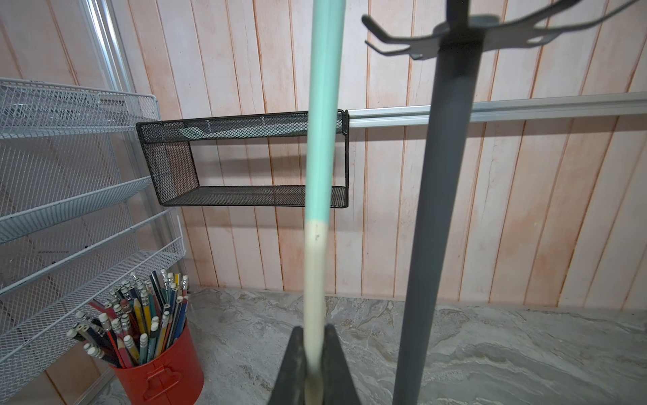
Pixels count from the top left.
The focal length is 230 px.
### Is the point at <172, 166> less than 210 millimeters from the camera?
nope

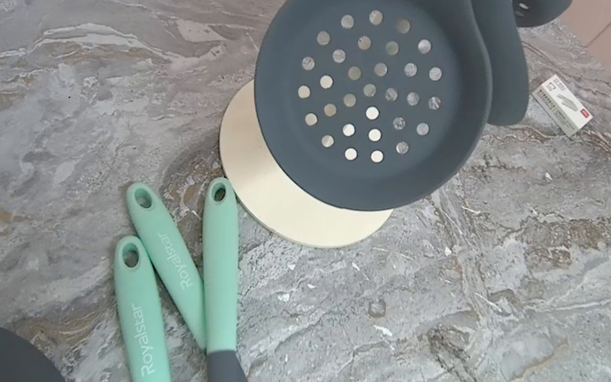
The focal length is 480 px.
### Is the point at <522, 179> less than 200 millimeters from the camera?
nope

